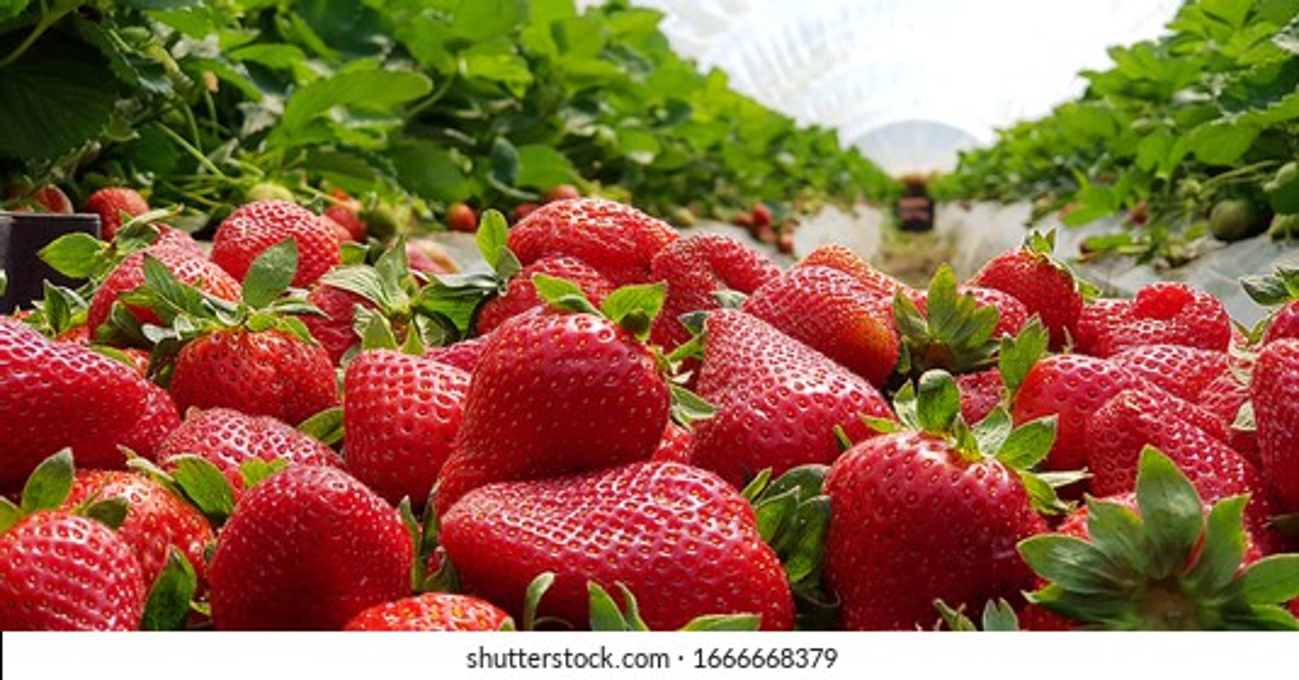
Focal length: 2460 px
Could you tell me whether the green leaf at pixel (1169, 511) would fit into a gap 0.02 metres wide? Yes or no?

Yes.

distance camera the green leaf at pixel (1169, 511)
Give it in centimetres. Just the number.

34

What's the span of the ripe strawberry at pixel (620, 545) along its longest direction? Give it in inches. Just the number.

2

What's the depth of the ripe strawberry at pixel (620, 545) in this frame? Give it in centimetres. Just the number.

36

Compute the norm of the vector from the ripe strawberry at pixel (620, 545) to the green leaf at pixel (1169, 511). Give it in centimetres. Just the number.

8

